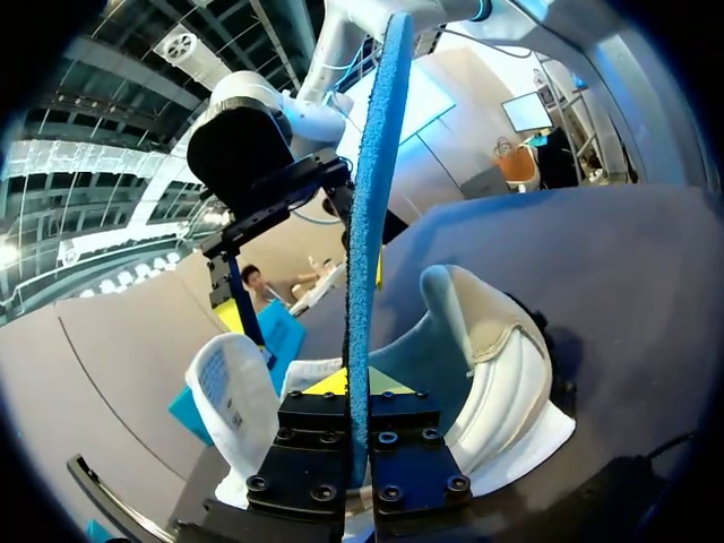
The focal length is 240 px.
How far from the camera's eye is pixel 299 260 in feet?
7.827

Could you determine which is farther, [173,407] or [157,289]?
[157,289]

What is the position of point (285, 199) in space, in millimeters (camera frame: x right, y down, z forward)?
(-57, -59, 171)

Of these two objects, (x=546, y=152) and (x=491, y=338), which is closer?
(x=491, y=338)

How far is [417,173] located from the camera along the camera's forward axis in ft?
6.324

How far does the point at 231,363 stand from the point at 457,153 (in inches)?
90.99

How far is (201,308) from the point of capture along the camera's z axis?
6.529 feet

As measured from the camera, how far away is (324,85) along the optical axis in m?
0.469

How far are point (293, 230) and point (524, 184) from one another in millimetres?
2071

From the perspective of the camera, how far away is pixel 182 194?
17.106 feet

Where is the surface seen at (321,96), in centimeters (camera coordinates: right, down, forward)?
(-10.2, -48.6, 50.5)

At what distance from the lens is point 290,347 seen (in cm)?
57.3

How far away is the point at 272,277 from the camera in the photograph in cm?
250.6

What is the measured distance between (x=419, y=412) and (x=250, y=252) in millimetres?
2723

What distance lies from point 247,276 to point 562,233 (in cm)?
229.5

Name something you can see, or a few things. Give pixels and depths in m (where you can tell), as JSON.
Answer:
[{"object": "shoe", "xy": [502, 362], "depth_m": 0.070}, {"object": "insole", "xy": [369, 216]}]

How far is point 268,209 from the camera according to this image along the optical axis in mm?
171

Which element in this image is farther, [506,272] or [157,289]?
[157,289]
